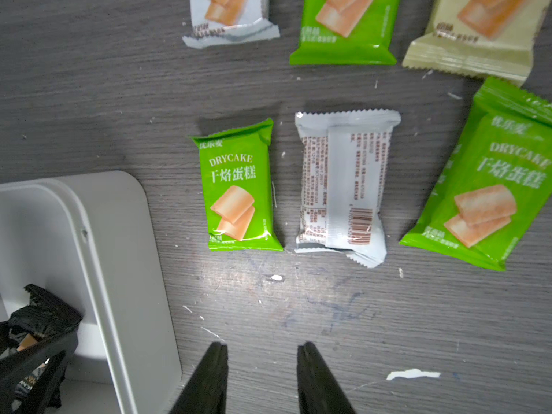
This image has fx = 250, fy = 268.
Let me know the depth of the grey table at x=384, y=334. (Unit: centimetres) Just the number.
16.9

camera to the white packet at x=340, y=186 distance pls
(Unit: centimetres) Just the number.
14.1

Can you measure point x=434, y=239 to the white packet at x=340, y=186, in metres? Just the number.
0.059

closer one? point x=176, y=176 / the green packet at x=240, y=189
green packet at x=240, y=189

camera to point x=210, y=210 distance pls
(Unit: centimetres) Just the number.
15.9

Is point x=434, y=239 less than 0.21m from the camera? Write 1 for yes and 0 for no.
1

